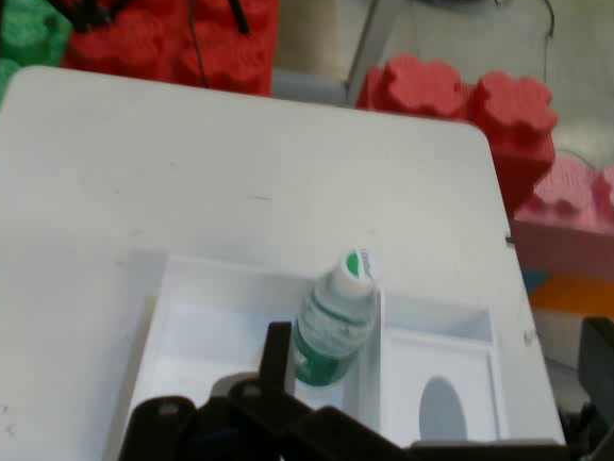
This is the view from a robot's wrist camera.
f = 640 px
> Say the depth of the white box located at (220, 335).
Estimated at 610 millimetres.
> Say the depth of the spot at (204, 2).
Estimated at 1010 millimetres.
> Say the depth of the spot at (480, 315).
Estimated at 598 millimetres.
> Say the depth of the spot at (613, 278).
Estimated at 1374 millimetres.
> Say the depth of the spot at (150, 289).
Estimated at 629 millimetres.
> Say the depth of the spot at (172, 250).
Estimated at 661 millimetres.
